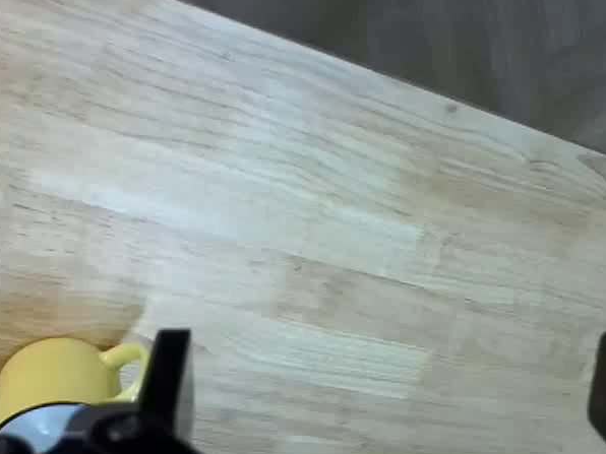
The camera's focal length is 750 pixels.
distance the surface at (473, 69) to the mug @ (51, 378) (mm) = 1108
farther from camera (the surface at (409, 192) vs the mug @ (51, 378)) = surface at (409, 192)
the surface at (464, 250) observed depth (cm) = 58
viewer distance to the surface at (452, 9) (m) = 1.33
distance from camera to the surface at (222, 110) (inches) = 19
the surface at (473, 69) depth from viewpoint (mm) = 1392
